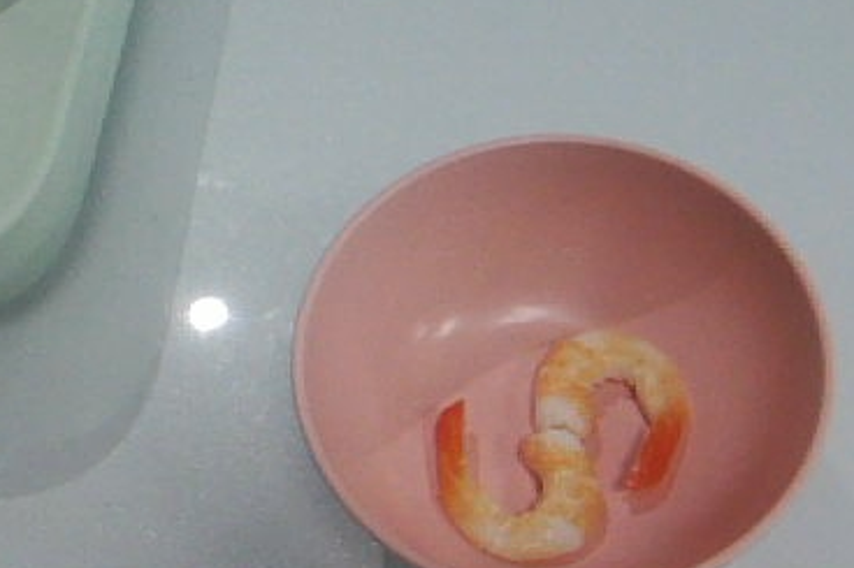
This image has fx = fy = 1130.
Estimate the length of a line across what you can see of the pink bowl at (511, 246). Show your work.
Physical size ≈ 12.9 cm
Edge pixels: (295, 372), (829, 372)
Apparent size = 829 - 295 = 534 px
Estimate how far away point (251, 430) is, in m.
0.345
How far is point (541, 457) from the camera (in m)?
0.306
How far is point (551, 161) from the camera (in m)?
0.314
